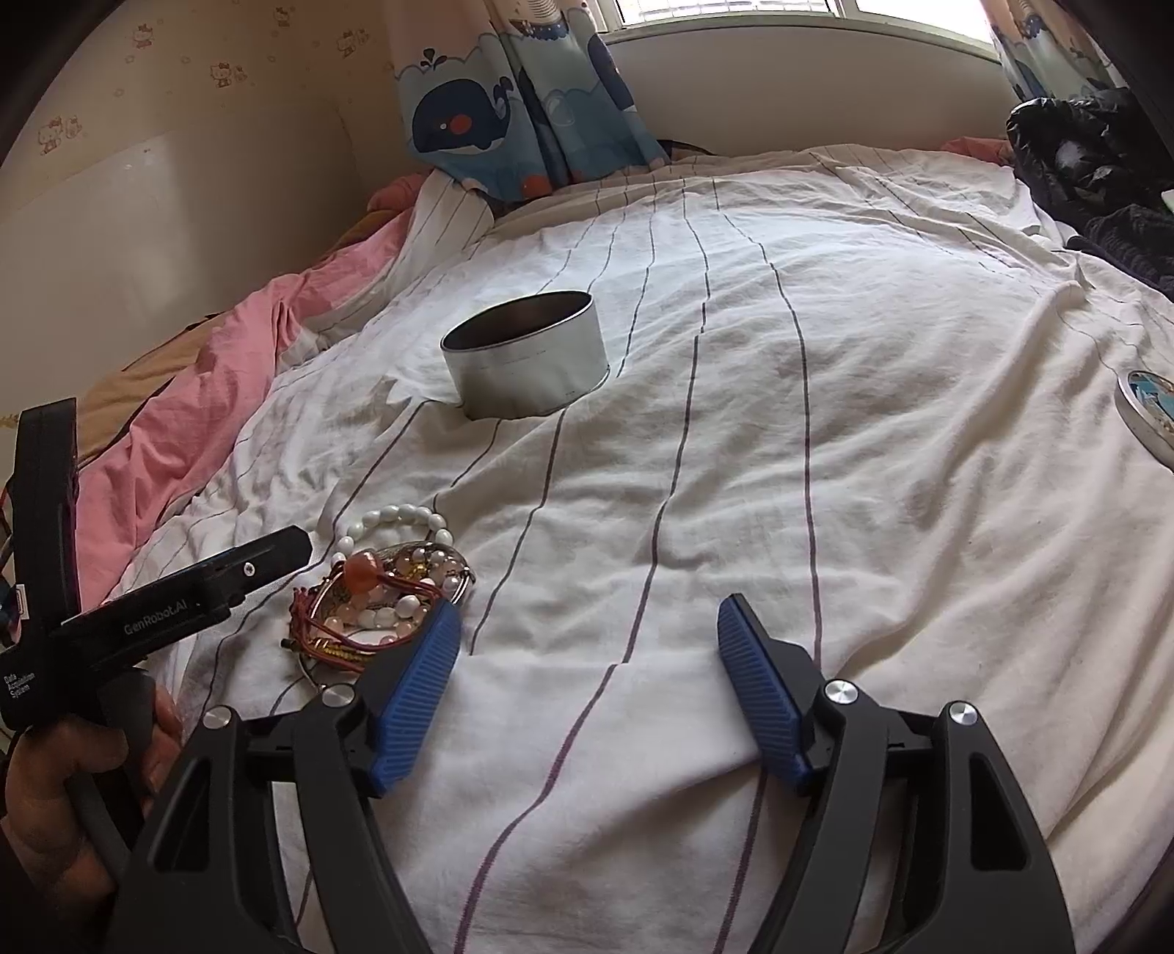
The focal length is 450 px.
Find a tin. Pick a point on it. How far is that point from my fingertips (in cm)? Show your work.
Where the fingertips would meet: pixel (593, 617), depth ≈ 12.9 cm
Tin: pixel (529, 353), depth ≈ 23.1 cm
Ahead = object depth - fingertip depth = 23.1 - 12.9 = 10.2 cm
Right of the fingertips ≈ -3.3 cm
Down from the fingertips ≈ -11.1 cm
Straight-line distance = sqrt(ahead^2 + right^2 + down^2) = sqrt(10.2^2 + (-3.3)^2 + (-11.1)^2) = 15.4 cm
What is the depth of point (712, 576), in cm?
13.8
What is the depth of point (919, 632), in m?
0.094
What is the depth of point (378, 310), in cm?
63.0
